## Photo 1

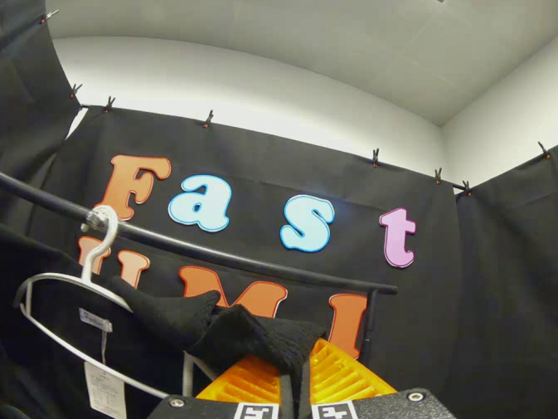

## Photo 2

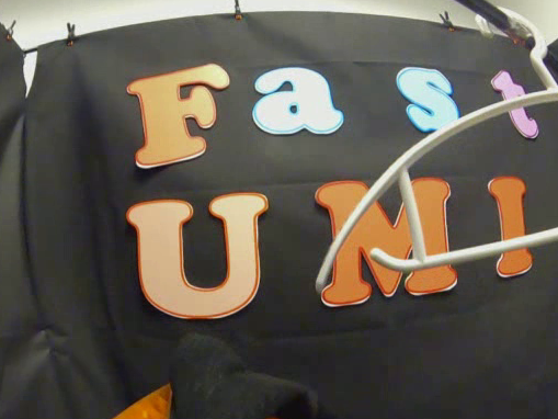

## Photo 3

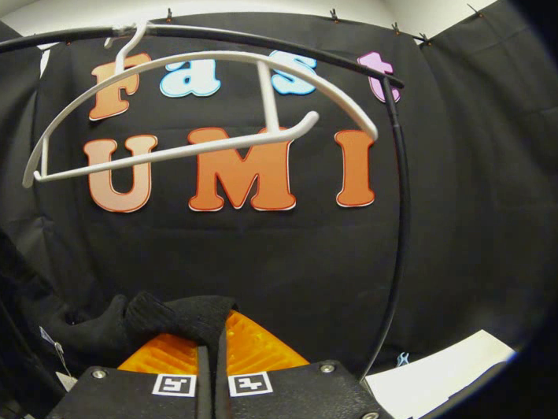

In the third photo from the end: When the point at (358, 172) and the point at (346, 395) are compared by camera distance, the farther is the point at (358, 172).
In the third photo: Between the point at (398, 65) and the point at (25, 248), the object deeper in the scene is the point at (398, 65).
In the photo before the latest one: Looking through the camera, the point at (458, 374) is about twenty-nine inches away.
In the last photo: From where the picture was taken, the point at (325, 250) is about thirty-five inches away.
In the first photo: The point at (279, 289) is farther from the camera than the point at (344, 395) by thirty-two inches.
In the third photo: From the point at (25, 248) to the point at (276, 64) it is forty-five inches.
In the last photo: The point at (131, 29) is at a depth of seven inches.
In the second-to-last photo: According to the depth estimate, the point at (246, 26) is thirty-seven inches from the camera.
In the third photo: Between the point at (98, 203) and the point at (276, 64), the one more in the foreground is the point at (276, 64).
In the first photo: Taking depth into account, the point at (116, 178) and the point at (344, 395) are forty-six inches apart.
